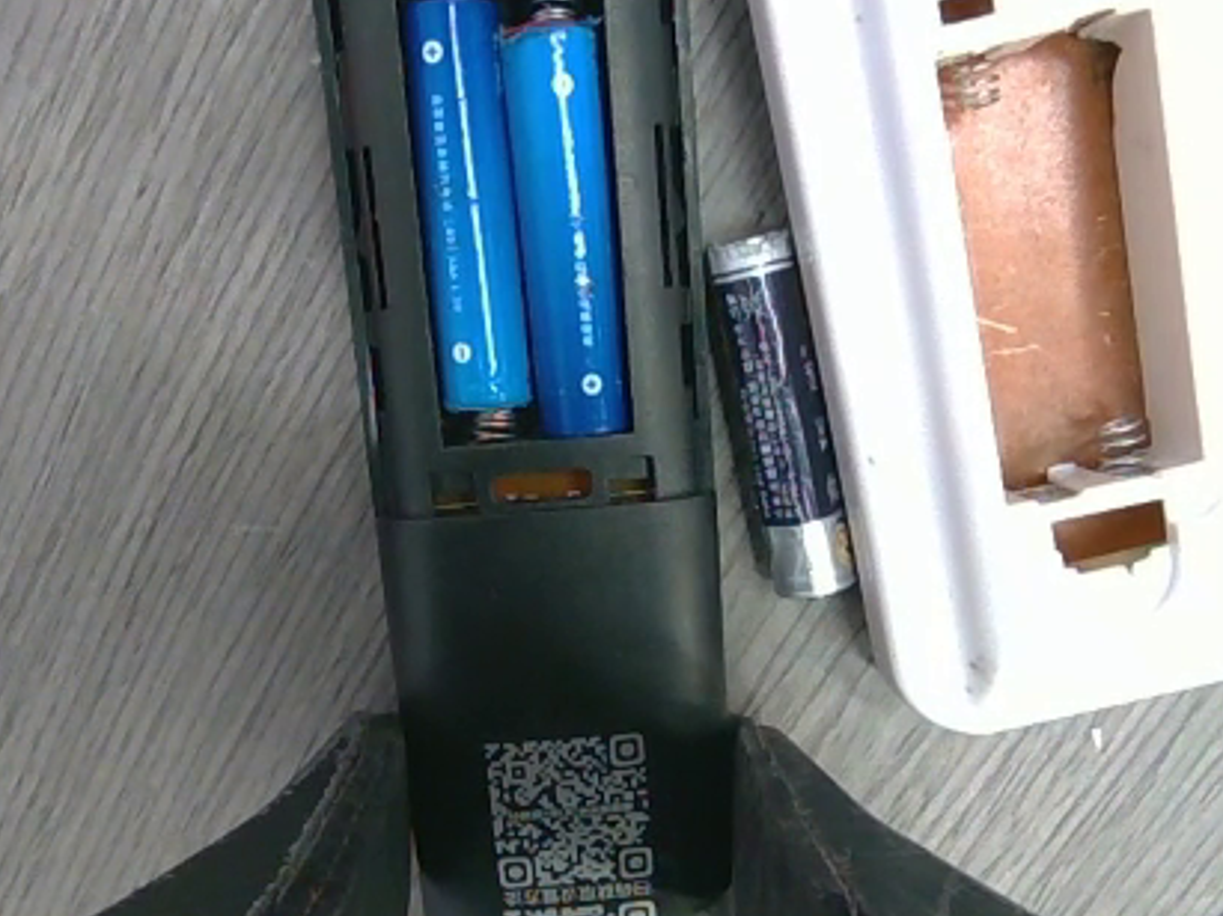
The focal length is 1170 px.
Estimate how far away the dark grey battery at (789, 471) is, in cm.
13.6
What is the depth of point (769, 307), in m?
0.132
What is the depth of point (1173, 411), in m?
0.126
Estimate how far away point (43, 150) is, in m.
0.133
